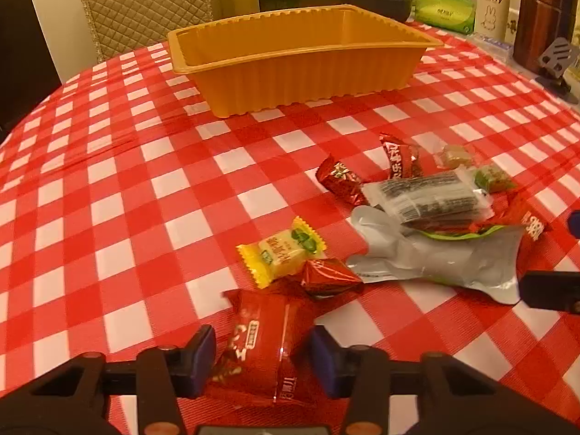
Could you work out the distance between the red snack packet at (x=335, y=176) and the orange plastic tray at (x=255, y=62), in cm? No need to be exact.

The vector from the red snack packet at (x=335, y=176) to the orange plastic tray at (x=255, y=62) has a length of 13 cm.

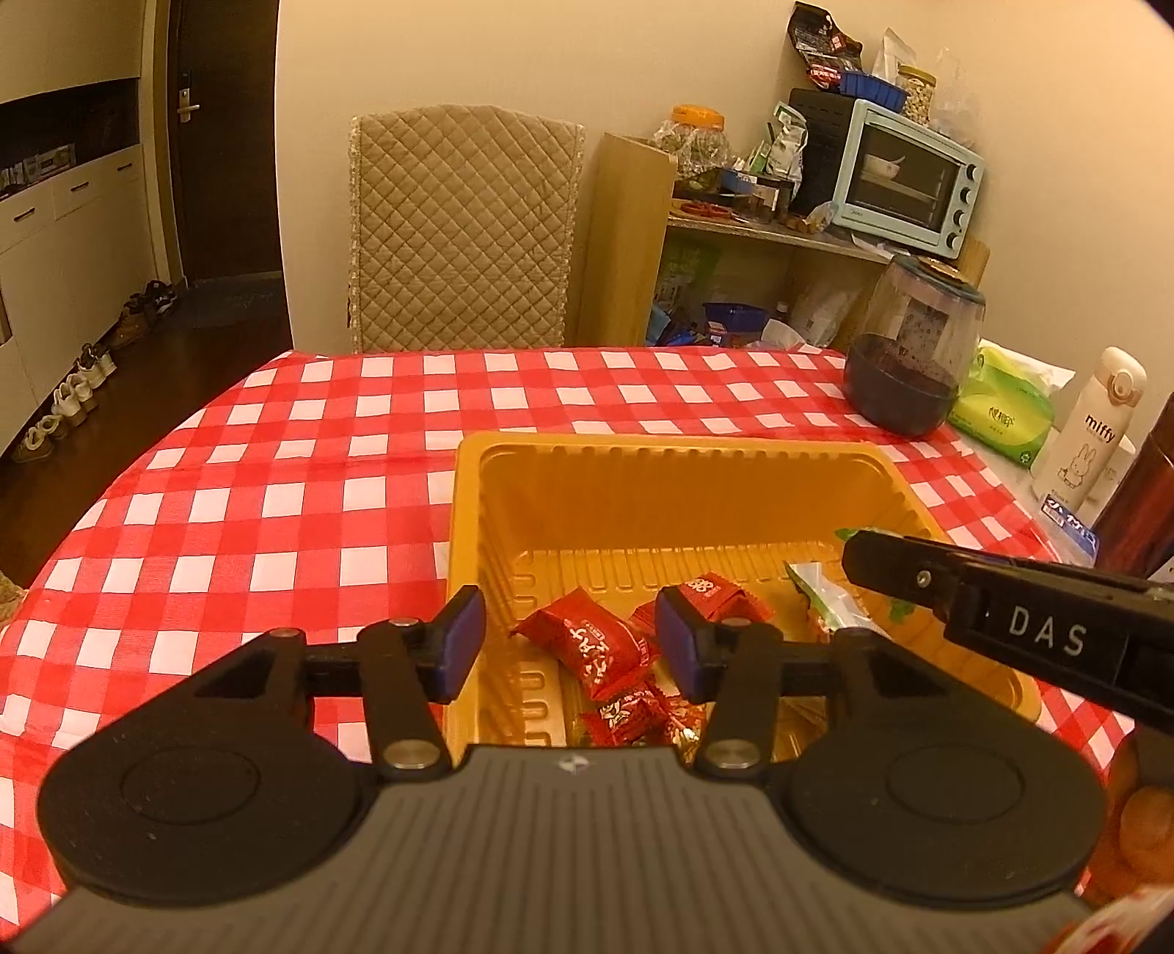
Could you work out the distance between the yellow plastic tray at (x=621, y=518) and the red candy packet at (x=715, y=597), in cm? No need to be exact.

The vector from the yellow plastic tray at (x=621, y=518) to the red candy packet at (x=715, y=597) has a length of 8 cm.

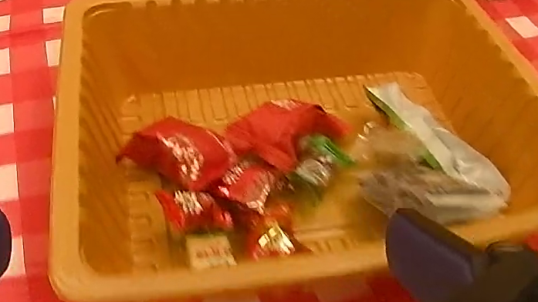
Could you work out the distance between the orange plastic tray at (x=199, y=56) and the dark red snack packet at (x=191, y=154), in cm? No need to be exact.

The vector from the orange plastic tray at (x=199, y=56) to the dark red snack packet at (x=191, y=154) has a length of 9 cm.

